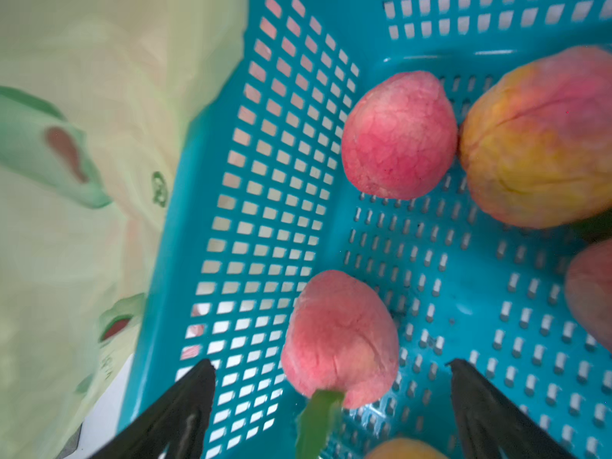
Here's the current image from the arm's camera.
**Question:** From the camera's point of view, is the spot at (x=304, y=302) more than 7 centimeters away?
1. No
2. Yes
**Answer:** 2. Yes

**Question:** Work out how far the basket at pixel (x=276, y=198) is from the camera's viewpoint.
1. 71.9 centimeters
2. 15.6 centimeters
3. 26.0 centimeters
4. 43.2 centimeters
**Answer:** 2. 15.6 centimeters

**Question:** what is distance of the pink peach at pixel (x=339, y=338) to the camera
1. 5.9 centimeters
2. 8.5 centimeters
3. 12.4 centimeters
4. 4.1 centimeters
**Answer:** 3. 12.4 centimeters

**Question:** Looking at this photo, what's the depth of the spot at (x=138, y=366)?
1. 26.4 centimeters
2. 12.8 centimeters
**Answer:** 2. 12.8 centimeters

**Question:** Depth estimate for the spot at (x=308, y=107), please.
1. 15.9 centimeters
2. 41.3 centimeters
3. 25.6 centimeters
**Answer:** 1. 15.9 centimeters

**Question:** Let me know the depth of the spot at (x=496, y=361).
1. 7.2 centimeters
2. 3.9 centimeters
3. 13.3 centimeters
**Answer:** 3. 13.3 centimeters

